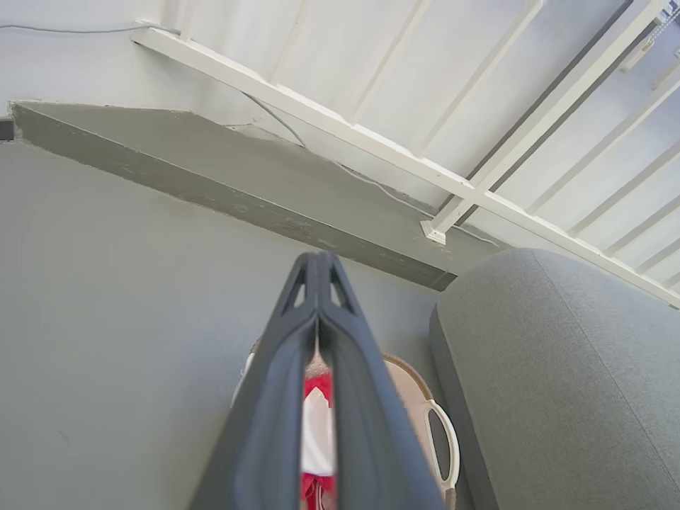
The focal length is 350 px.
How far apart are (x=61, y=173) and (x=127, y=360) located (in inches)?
15.52

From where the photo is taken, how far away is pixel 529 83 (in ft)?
3.06

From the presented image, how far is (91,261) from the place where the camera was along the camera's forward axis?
517 millimetres

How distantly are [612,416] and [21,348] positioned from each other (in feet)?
2.42

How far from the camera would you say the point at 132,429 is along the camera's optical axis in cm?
41.4

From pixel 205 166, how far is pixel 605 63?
0.87 metres

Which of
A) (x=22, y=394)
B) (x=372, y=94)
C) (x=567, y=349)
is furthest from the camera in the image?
(x=372, y=94)

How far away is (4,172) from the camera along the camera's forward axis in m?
0.53

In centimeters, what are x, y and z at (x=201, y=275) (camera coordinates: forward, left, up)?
(61.3, 25.2, -3.8)

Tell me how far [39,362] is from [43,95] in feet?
1.59

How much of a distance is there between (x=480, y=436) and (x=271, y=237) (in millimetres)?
538

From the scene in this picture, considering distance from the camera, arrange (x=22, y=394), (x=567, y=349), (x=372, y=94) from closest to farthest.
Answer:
(x=22, y=394) → (x=567, y=349) → (x=372, y=94)

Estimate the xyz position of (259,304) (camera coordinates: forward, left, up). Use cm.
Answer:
(64.1, 15.0, -9.3)

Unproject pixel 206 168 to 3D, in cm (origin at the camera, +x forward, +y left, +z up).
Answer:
(70.5, 28.2, 18.3)

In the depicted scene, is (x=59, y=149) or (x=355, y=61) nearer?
(x=59, y=149)

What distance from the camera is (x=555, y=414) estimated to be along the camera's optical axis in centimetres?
48.3

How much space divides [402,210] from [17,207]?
2.957ft

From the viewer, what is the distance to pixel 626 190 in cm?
99.3

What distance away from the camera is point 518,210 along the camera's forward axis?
99.7 cm

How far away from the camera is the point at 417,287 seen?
0.95m

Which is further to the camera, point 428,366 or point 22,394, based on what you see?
point 428,366

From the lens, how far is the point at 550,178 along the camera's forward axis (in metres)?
1.08

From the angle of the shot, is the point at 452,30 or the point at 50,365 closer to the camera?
the point at 50,365
